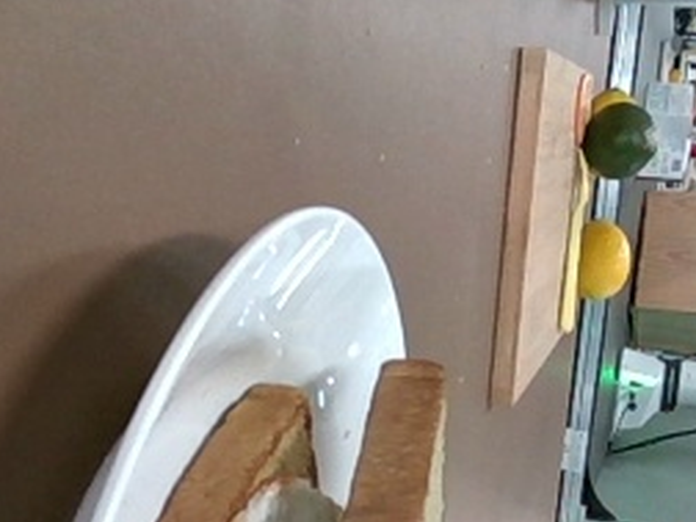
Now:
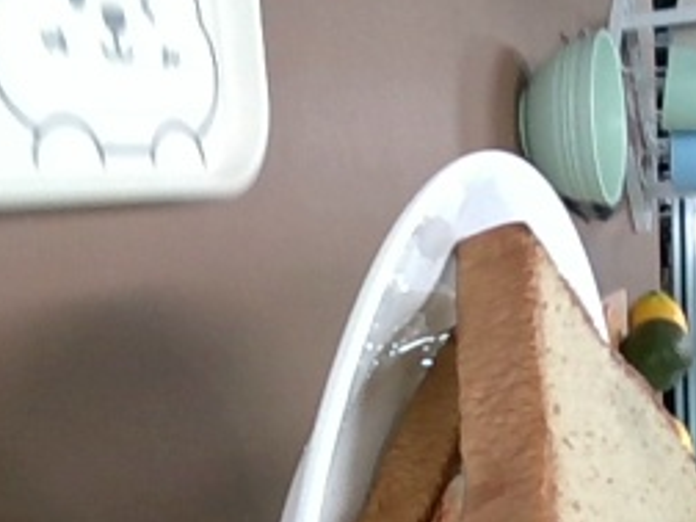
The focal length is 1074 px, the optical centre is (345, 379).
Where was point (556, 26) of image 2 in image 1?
out of view
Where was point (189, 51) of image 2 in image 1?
out of view
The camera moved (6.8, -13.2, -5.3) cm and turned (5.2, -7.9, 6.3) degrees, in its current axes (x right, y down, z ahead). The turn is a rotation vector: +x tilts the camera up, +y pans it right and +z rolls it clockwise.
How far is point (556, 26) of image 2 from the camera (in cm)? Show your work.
Match in image 1: out of view, so can't triangulate
Depth by eye ≈ 83.5 cm
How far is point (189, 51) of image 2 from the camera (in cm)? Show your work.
Match in image 1: out of view, so can't triangulate
Depth by eye ≈ 35.0 cm
